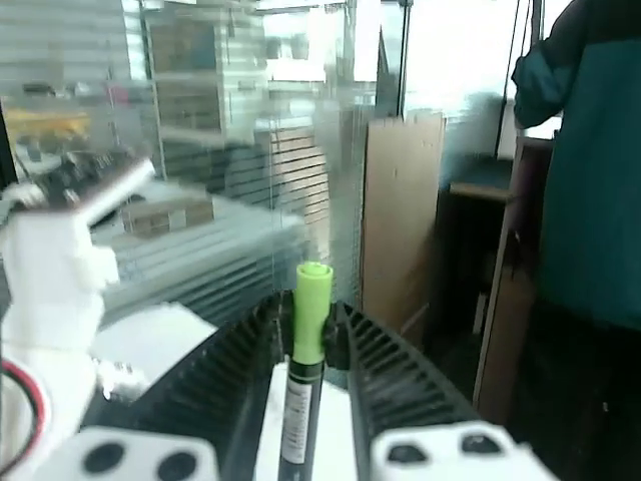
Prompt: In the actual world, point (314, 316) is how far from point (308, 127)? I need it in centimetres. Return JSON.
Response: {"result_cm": 93.3}

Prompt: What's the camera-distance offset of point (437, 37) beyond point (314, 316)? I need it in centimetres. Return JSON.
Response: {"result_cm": 117.6}

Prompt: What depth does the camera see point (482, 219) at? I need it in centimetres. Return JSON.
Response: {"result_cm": 173.5}

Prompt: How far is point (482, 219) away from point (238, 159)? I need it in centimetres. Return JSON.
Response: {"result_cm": 113.7}

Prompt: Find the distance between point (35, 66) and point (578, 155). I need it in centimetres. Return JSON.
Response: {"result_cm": 83.0}

